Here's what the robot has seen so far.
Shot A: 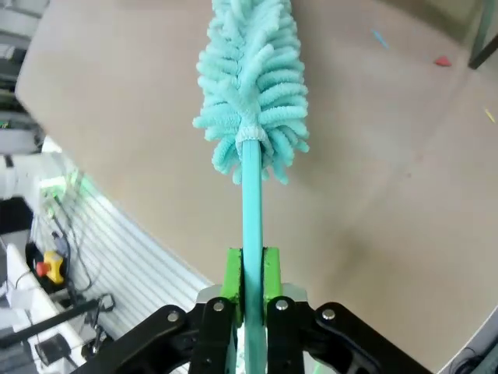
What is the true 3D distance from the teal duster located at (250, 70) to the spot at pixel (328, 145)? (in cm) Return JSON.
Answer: {"answer_cm": 20.1}
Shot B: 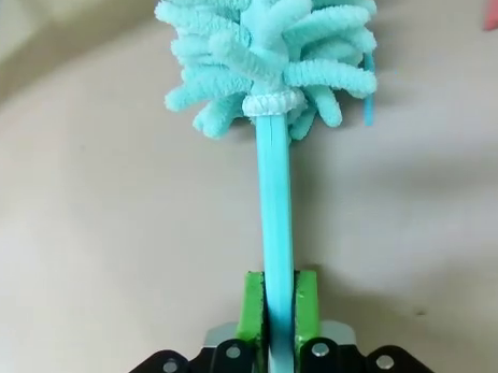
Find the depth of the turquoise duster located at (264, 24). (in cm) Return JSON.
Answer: {"answer_cm": 11.6}
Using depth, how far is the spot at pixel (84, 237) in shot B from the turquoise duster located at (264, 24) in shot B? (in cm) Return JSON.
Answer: {"answer_cm": 16.3}
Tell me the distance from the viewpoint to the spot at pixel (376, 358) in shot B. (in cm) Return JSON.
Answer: {"answer_cm": 9.4}
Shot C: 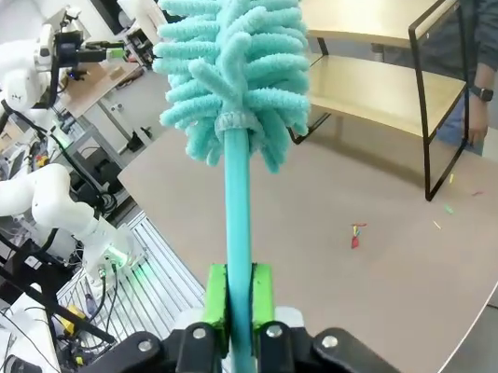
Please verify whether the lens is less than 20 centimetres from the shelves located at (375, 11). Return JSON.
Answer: {"answer": false}
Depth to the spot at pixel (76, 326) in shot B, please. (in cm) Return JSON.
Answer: {"answer_cm": 22.0}
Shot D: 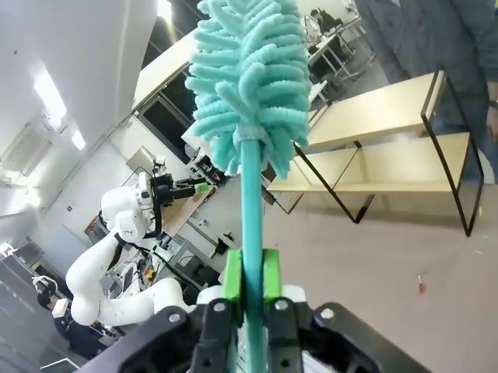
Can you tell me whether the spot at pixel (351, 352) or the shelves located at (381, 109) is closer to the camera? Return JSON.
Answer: {"answer": "spot at pixel (351, 352)"}
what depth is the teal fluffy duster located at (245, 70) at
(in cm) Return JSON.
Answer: {"answer_cm": 12.9}
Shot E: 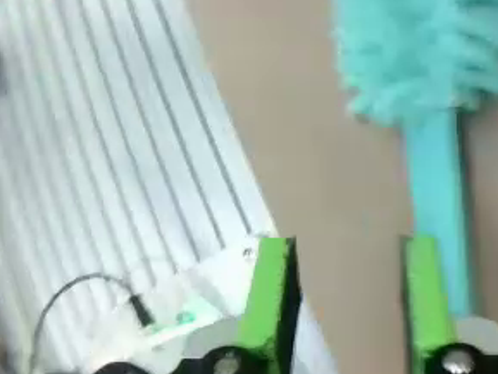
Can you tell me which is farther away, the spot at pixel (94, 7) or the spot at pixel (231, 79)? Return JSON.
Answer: {"answer": "spot at pixel (94, 7)"}
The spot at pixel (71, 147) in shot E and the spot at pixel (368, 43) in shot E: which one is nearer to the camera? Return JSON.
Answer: {"answer": "spot at pixel (368, 43) in shot E"}
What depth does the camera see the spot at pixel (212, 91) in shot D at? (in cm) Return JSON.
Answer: {"answer_cm": 13.8}
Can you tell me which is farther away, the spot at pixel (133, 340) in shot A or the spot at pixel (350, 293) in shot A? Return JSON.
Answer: {"answer": "spot at pixel (350, 293) in shot A"}
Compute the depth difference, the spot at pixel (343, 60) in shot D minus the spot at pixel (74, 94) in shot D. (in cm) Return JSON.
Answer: {"answer_cm": 162.6}
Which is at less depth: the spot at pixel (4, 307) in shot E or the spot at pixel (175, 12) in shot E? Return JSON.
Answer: {"answer": "spot at pixel (175, 12) in shot E"}
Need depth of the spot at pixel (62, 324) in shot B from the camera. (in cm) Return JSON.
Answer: {"answer_cm": 22.6}
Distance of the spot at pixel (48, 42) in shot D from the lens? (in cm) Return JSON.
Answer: {"answer_cm": 145.5}
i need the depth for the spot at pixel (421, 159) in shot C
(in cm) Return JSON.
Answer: {"answer_cm": 68.3}
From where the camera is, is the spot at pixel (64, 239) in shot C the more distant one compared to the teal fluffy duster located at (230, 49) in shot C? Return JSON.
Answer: {"answer": true}
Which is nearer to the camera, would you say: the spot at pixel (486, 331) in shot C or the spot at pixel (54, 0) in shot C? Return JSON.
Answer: {"answer": "spot at pixel (486, 331) in shot C"}
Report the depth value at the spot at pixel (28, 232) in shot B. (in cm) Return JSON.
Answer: {"answer_cm": 24.1}
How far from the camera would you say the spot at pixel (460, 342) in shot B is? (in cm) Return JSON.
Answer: {"answer_cm": 13.2}
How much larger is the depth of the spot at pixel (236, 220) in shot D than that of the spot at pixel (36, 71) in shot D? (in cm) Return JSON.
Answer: {"answer_cm": 221.8}
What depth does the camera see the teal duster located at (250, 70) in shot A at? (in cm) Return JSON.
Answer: {"answer_cm": 14.0}
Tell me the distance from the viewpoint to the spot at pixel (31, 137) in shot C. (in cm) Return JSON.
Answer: {"answer_cm": 276.0}
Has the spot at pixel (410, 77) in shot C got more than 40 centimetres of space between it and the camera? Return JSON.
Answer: {"answer": true}
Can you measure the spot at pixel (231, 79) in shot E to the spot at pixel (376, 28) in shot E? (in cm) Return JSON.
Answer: {"answer_cm": 12.3}
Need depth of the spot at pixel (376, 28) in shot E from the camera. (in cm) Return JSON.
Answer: {"answer_cm": 24.9}
